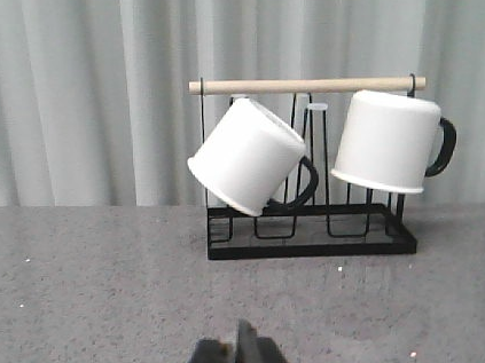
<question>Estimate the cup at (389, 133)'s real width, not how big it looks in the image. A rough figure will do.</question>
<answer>3 inches</answer>
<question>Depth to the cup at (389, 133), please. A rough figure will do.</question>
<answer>21 inches</answer>
